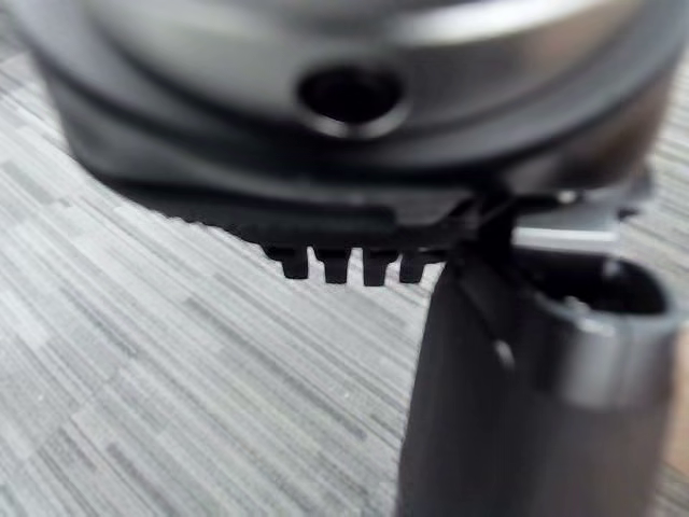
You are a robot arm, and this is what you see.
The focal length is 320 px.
Guess how far the surface at <28, 187> is from the lens.
31.2 inches from the camera.
What's the camera depth reading for the surface at <479, 347>?
2.0 inches or so.
How far is the surface at <22, 81> from where the picture was taken?
Maybe 40.0 inches.
How far away from the viewer does the surface at <345, 456> sit?
Estimated at 20.3 inches.
Estimate the distance from the camera to the surface at <373, 488>.
It's about 19.5 inches away.
Quick one: depth of the surface at <59, 444>?
The surface at <59, 444> sits about 20.6 inches away.
